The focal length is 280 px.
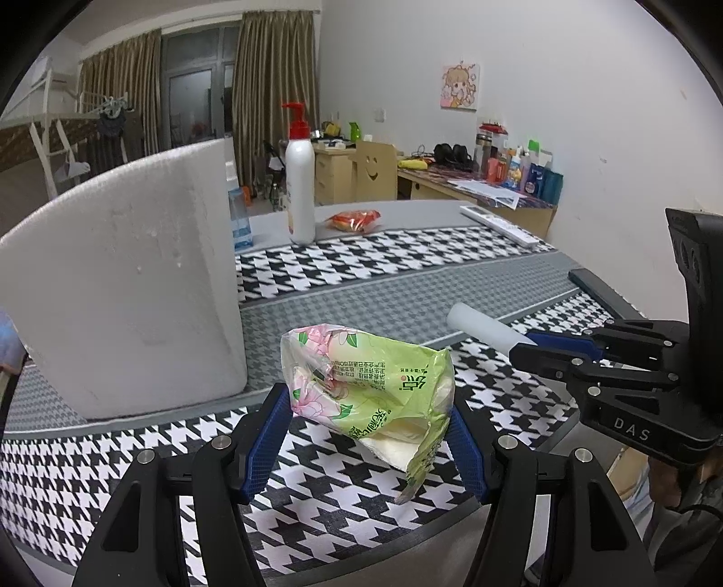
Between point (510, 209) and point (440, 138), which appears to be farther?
point (440, 138)

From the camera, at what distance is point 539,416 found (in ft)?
0.574

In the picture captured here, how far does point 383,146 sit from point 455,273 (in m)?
0.933

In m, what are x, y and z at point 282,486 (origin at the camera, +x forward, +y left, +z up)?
(0.134, 0.047, -0.100)

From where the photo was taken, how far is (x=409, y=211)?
0.529m

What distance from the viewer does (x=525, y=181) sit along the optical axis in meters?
0.965

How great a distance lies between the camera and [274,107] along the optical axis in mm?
2696

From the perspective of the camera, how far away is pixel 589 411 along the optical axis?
0.091 meters

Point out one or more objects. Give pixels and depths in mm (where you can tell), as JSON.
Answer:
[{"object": "green tissue pack", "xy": [371, 384], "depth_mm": 94}, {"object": "houndstooth tablecloth", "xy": [98, 465]}, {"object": "white foam box", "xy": [122, 298]}]

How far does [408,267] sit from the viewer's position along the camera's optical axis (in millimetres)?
339

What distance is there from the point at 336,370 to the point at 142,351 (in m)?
0.123

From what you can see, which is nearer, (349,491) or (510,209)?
(349,491)

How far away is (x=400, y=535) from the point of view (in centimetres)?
11.4

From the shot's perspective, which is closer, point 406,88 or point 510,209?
point 510,209

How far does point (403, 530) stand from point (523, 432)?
0.360 ft

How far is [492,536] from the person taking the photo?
4.1 centimetres

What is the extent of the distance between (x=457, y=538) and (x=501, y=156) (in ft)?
4.558

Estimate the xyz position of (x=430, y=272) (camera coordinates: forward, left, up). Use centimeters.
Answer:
(33.4, -8.2, 5.2)
